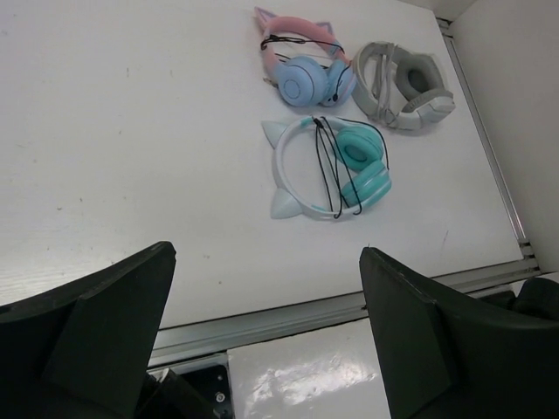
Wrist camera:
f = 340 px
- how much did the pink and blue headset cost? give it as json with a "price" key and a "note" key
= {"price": null, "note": "can't tell the price from a photo"}
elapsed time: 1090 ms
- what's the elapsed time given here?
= 1090 ms
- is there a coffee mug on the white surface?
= no, there's no coffee mug on it.
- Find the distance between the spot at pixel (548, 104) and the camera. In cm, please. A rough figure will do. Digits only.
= 78
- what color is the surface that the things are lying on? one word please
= white
